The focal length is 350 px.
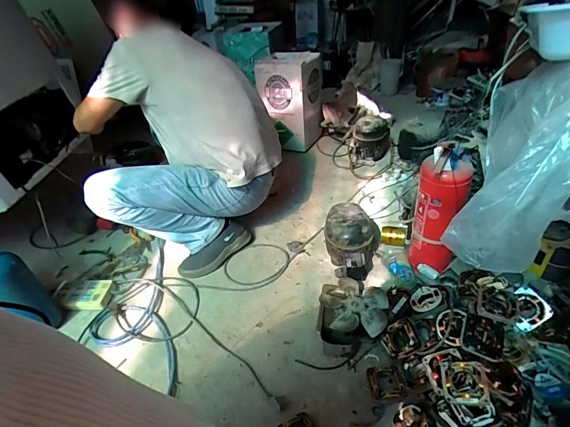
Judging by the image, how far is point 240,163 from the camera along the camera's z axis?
103.6cm

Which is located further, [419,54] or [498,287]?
[419,54]

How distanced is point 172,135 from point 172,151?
1.85 inches

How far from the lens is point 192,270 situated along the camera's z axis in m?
1.183

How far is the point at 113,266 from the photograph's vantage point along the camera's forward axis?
1235mm

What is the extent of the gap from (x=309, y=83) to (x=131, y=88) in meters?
0.887

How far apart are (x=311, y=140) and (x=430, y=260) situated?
1.029 m

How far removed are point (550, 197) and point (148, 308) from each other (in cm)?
105.0

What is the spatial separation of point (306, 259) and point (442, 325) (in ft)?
1.629

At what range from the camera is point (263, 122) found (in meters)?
1.161

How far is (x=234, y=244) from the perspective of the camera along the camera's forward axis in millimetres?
1248

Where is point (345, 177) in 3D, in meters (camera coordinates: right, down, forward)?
(0.274, -0.160, 1.591)

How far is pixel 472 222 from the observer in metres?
0.552

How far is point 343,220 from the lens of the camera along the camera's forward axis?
1.087 meters

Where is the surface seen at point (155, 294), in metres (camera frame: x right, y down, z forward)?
(-0.417, 0.261, 1.138)

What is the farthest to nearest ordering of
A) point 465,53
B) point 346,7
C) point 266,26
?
1. point 346,7
2. point 266,26
3. point 465,53

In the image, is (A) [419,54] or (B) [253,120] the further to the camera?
(A) [419,54]

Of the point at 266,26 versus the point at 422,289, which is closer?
the point at 422,289

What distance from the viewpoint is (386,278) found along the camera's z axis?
1115mm

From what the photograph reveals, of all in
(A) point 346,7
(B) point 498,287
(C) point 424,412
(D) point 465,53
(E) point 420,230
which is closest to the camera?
(C) point 424,412

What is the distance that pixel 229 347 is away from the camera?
97.2cm

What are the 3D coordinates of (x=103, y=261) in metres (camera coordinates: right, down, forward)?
(-0.647, 0.172, 1.262)

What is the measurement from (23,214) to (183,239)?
1.744 ft
